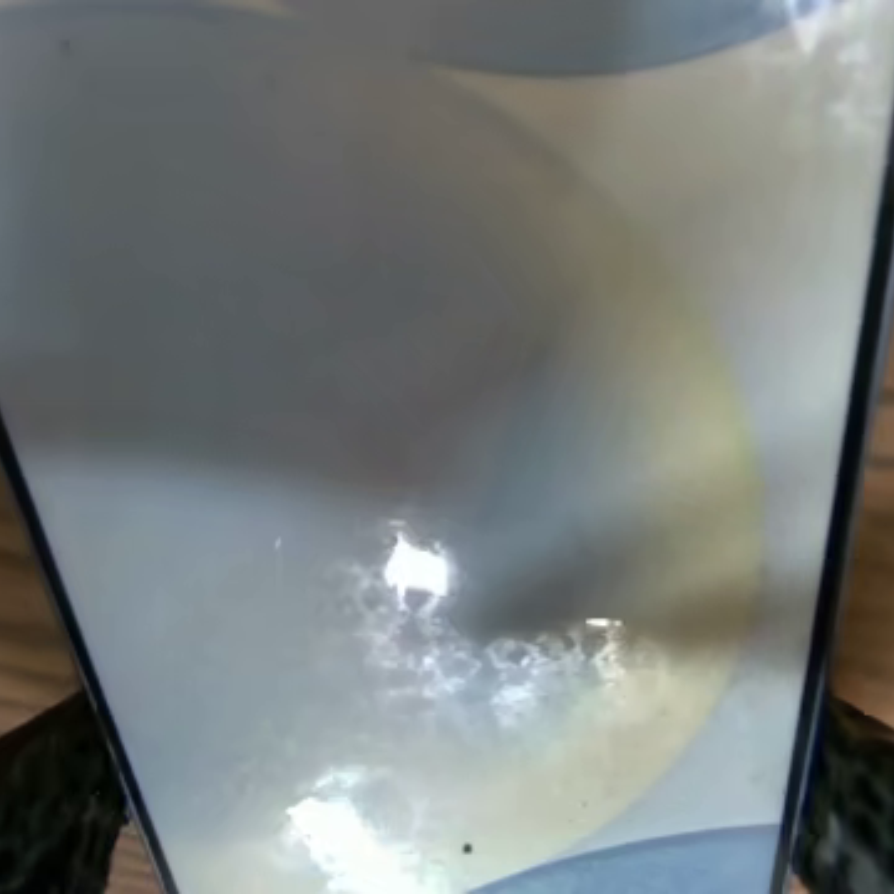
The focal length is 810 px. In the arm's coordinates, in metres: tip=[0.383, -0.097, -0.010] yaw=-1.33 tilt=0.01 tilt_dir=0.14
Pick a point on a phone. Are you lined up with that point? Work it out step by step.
Phone: pixel (413, 271)
Spot straight below the gripper: (461, 733)
Gap right in the image ≈ -0.005 m
Gap up in the image ≈ 0.056 m
Image right, in the arm's axes = (cos(yaw), sin(yaw)) = (cos(-1.33), sin(-1.33)) = (0.238, -0.971)
Image up, in the arm's axes = (-sin(yaw), cos(yaw)) = (0.971, 0.238)
Move = gap right · image right + gap up · image up = -0.005 · (0.238, -0.971) + 0.056 · (0.971, 0.238) = (0.053, 0.018) m
Target = tip + move = (0.383, -0.097) + (0.053, 0.018) = (0.436, -0.079) m
Length of the move = √(0.053² + 0.018²) = 0.056 m
Lined up (within 0.02 m)? 0.056 ≥ 0.02, so no
